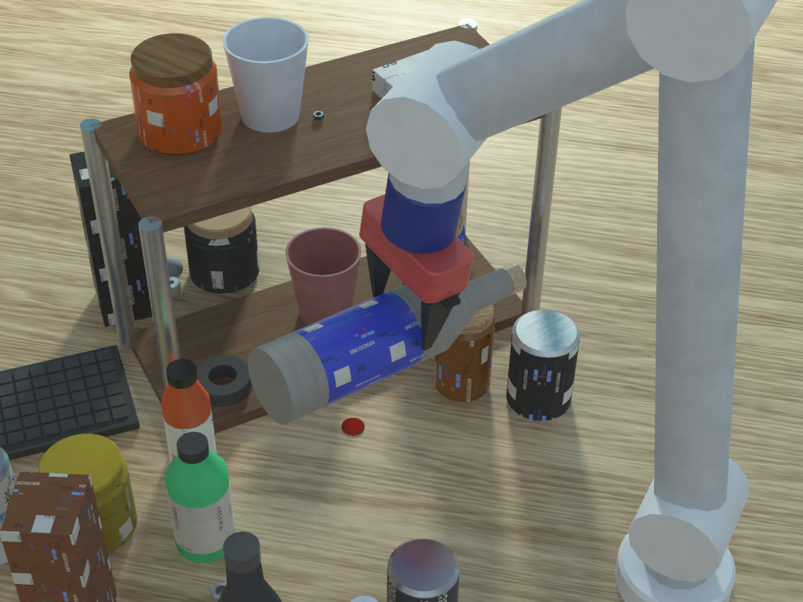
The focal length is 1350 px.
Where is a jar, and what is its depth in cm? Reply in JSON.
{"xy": [223, 252], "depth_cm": 161.8}
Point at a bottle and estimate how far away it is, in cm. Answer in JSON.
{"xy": [361, 346], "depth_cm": 125.2}
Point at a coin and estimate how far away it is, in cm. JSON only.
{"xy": [353, 426], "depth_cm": 150.9}
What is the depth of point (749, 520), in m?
1.421
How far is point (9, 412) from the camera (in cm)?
149.8
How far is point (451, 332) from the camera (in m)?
1.308
